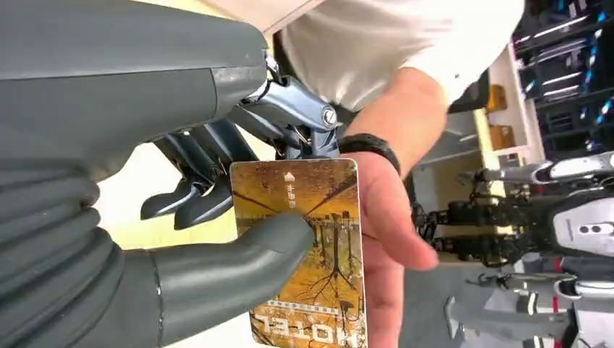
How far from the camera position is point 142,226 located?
1.176 ft

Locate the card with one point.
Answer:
[311, 247]
